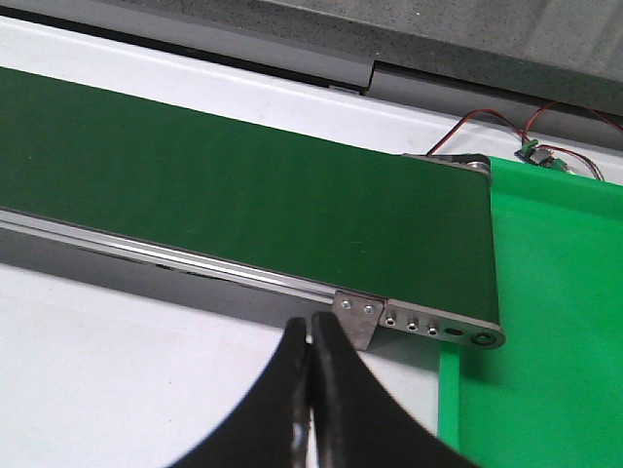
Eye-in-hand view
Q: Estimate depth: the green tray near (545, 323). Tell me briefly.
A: 39.3 centimetres.
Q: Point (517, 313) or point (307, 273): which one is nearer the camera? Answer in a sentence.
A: The closer one is point (307, 273).
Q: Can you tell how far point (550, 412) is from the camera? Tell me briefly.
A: Approximately 34.3 centimetres.
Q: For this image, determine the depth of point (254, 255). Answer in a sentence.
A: I'd estimate 32.4 centimetres.
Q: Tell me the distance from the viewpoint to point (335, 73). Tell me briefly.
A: 57.2 centimetres, roughly.
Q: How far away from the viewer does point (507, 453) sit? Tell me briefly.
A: Maybe 32.2 centimetres.
